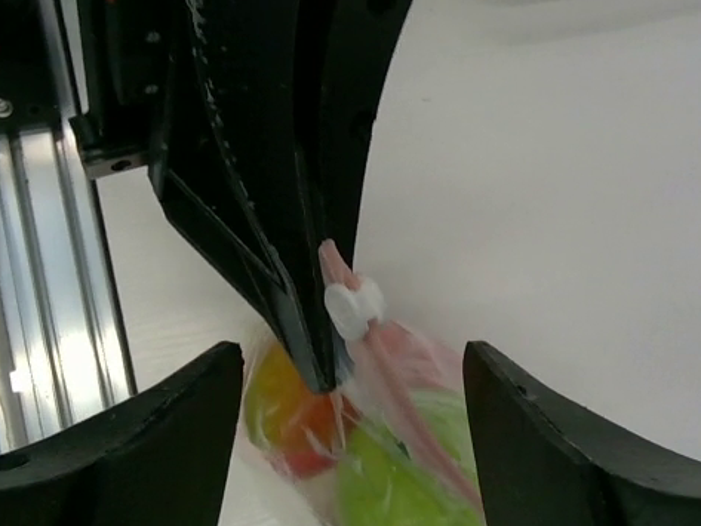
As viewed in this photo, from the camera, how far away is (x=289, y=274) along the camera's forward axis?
154mm

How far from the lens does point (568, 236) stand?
500mm

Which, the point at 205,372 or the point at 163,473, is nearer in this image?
the point at 163,473

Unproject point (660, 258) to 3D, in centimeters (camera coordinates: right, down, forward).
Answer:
(27.9, -0.4, 51.3)

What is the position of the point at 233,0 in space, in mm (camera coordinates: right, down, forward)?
(-21, -47, 106)

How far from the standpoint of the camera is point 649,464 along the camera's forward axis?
0.08 meters

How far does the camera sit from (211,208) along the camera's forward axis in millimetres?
166

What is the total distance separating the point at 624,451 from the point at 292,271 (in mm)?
93

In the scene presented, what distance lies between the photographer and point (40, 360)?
1.334 feet

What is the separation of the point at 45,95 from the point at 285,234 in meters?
0.37

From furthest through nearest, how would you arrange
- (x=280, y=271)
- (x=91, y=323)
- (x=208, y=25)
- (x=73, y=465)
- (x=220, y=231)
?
(x=91, y=323)
(x=220, y=231)
(x=280, y=271)
(x=208, y=25)
(x=73, y=465)

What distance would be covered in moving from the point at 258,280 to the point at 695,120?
1.753ft

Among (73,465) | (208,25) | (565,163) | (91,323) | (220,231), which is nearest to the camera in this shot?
(73,465)

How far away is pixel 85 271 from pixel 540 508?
40.4cm

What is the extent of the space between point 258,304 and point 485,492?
3.55 inches

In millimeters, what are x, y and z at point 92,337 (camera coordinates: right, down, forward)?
(-184, 53, 416)

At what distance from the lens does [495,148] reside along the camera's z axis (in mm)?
502

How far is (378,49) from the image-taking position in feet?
0.43

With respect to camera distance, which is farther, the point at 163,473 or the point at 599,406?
the point at 599,406

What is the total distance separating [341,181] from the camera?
0.15 metres

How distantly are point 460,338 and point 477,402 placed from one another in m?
0.34

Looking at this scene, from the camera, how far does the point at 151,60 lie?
0.421 ft

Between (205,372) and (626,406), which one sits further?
(626,406)
